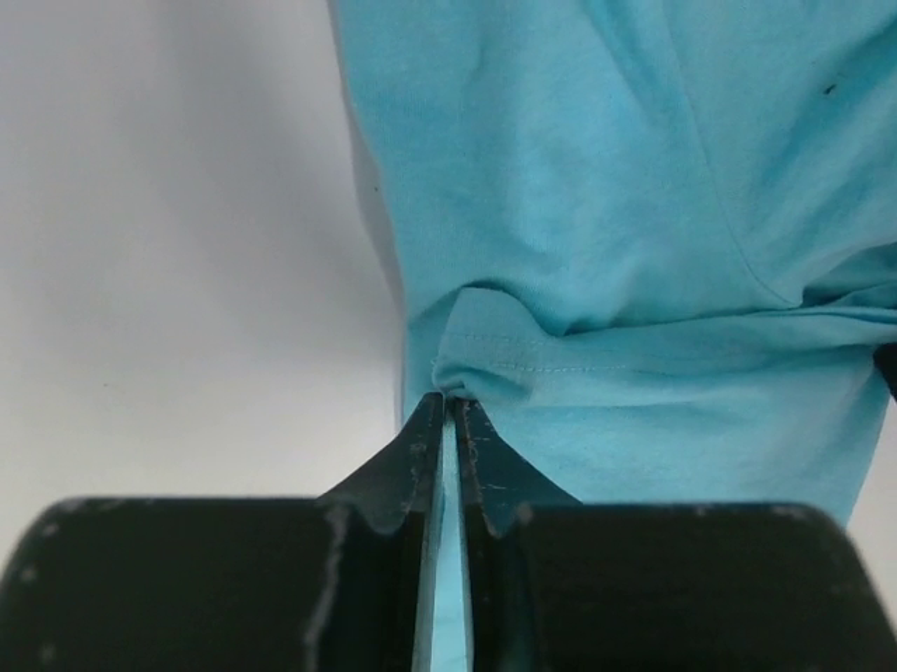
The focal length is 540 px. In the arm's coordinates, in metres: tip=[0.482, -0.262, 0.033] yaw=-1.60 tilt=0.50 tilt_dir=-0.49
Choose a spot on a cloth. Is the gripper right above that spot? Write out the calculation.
Cloth: pixel (639, 195)
Going straight down, the gripper lands at: (440, 389)
Offset right in the image: about 0.053 m
Offset up in the image: about 0.054 m
Image right, in the arm's axes = (cos(yaw), sin(yaw)) = (cos(-1.60), sin(-1.60)) = (-0.029, -1.000)
Image up, in the arm's axes = (-sin(yaw), cos(yaw)) = (1.000, -0.029)
Move = offset right * image right + offset up * image up = 0.053 * (-0.029, -1.000) + 0.054 * (1.000, -0.029) = (0.052, -0.055) m
Target = tip + move = (0.482, -0.262) + (0.052, -0.055) = (0.534, -0.317) m
Distance to move = sqrt(0.052^2 + (-0.055)^2) = 0.076 m
Lined up (within 0.02 m)? 0.076 >= 0.02, so no
